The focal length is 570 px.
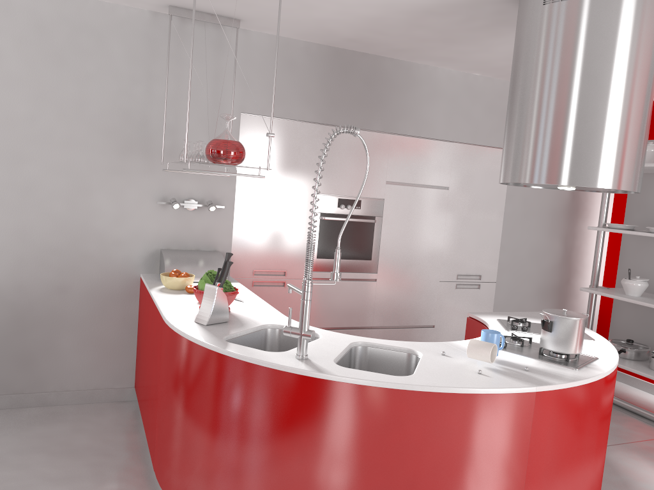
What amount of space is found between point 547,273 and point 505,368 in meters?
3.22

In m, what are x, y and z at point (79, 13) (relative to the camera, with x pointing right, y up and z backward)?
(-1.53, 1.43, -3.49)

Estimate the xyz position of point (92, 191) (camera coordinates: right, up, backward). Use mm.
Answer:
(-1506, 347, -3645)

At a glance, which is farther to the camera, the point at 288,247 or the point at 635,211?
the point at 635,211

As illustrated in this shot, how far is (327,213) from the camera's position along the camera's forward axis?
14.1 ft

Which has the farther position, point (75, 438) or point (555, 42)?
point (75, 438)

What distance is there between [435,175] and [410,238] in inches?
22.2

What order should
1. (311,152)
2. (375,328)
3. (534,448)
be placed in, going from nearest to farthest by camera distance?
(534,448) → (311,152) → (375,328)

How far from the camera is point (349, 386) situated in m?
2.03

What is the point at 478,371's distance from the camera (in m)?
2.21

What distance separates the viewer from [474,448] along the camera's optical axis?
81.0 inches

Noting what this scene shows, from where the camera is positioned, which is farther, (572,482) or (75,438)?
(75,438)

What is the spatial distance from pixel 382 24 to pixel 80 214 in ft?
7.43

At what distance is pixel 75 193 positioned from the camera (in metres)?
3.61

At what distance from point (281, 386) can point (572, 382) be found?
44.5 inches

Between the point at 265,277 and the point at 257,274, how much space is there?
7cm

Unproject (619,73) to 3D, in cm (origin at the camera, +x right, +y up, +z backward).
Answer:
(125, 74, -243)

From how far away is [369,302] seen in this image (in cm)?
454

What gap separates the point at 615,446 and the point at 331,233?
96.5 inches

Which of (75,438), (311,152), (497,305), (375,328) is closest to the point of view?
(75,438)

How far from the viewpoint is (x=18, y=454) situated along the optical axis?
3031 millimetres

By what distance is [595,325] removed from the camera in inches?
219

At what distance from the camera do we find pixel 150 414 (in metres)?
3.03
